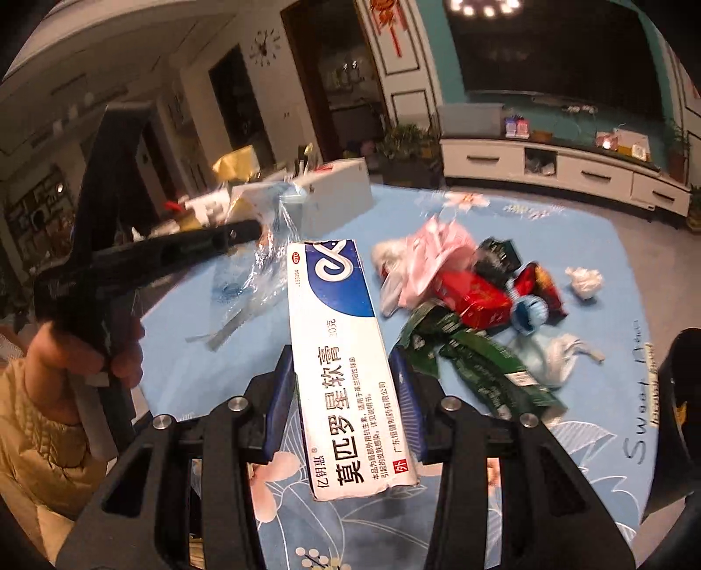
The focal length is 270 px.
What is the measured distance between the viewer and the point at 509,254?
0.288 m

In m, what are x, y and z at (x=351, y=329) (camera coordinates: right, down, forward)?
(0.002, 0.020, 0.121)

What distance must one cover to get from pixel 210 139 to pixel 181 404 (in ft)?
13.354

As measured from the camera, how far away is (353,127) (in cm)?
315.5

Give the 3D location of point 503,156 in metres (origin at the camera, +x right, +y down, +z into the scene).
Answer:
(1.020, -0.843, 1.405)

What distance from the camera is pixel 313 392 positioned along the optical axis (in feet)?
0.335

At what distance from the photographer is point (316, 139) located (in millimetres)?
2611

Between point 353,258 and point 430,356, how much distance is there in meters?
0.153

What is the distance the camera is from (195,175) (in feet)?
11.500

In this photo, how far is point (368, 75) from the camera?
2680 millimetres

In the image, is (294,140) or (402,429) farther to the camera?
(294,140)

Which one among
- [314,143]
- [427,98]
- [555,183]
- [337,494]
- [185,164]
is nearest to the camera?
[337,494]

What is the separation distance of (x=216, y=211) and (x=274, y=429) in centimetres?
84.0

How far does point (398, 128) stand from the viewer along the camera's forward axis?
1826 mm

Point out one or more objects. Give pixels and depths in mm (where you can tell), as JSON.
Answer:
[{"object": "pink wrapper", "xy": [434, 259], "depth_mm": 289}, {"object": "blue flowered tablecloth", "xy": [592, 246]}, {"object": "bag", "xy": [263, 263]}, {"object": "red carton", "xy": [473, 298], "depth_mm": 250}, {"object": "green wrapper", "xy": [482, 364], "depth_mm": 195}, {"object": "pale yellow sleeve", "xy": [31, 439]}]

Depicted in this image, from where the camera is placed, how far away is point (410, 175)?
1719 millimetres

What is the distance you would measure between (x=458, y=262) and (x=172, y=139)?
4698 millimetres

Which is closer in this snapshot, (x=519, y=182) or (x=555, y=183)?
(x=555, y=183)
